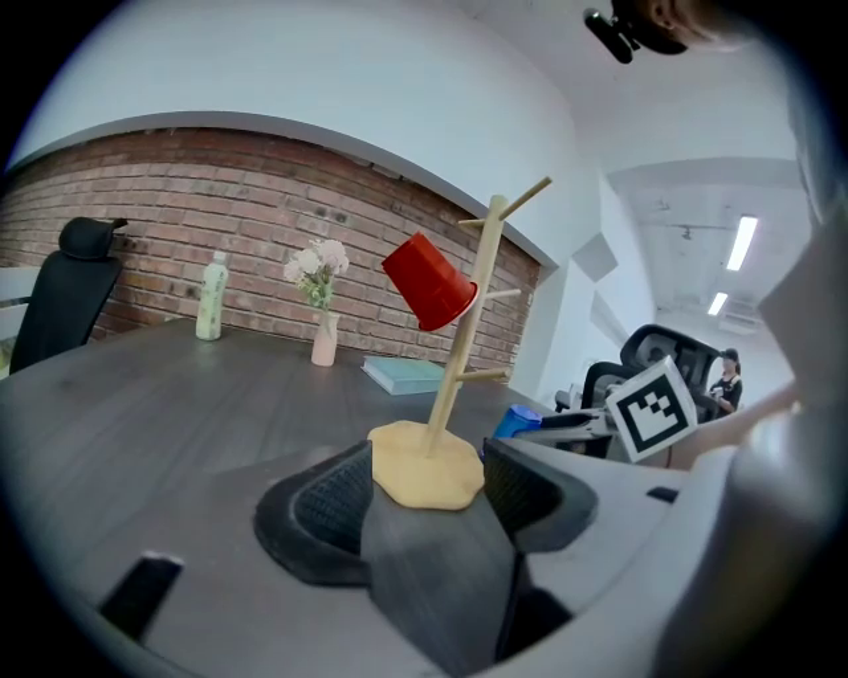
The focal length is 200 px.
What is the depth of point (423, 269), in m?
0.16
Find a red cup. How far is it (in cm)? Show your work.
Pixel: (437, 293)
Endpoints: (396, 249), (457, 317)
Span in the image = √((457 − 396)² + (317 − 249)²) = 91 px
True span ≈ 7.9 cm
Depth = focal length × true span / span in the image = 200 × 7.9 / 91 = 17.4 cm
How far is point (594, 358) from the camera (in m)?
1.71
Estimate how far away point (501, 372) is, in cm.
16.3
